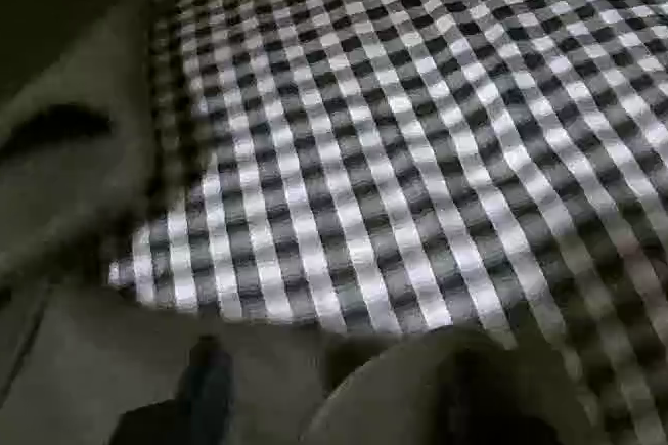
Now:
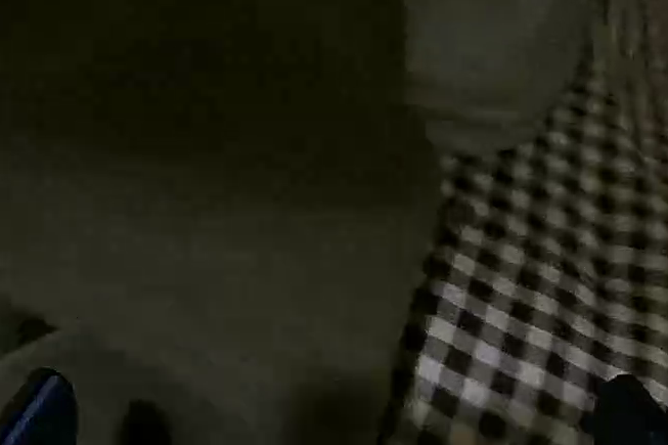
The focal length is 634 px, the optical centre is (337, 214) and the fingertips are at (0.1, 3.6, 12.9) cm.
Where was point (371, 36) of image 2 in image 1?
out of view
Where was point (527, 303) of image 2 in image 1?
[235, 14]
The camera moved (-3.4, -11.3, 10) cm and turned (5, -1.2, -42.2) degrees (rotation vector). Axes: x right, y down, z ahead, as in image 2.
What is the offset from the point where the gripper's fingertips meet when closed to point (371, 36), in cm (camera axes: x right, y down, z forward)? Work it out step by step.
Same point in image 1: out of view, so can't triangulate
Depth: about 19.4 cm
Right of the camera: about 1.1 cm
Down from the camera: about -5.6 cm
Offset = (right, down, depth) - fingertips = (1.1, -5.6, 19.4) - (0.1, 3.6, 12.9) = (1.0, -9.2, 6.5) cm
Between the fingers? no
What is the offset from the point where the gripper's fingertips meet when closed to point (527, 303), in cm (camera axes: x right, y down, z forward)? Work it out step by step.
Same point in image 1: (235, 14)
Lens distortion: too large to triangulate
Depth: about 19.6 cm
Right of the camera: about 6.1 cm
Down from the camera: about 2.9 cm
Offset = (right, down, depth) - fingertips = (6.1, 2.9, 19.6) - (0.1, 3.6, 12.9) = (6.0, -0.7, 6.7) cm
Between the fingers? no
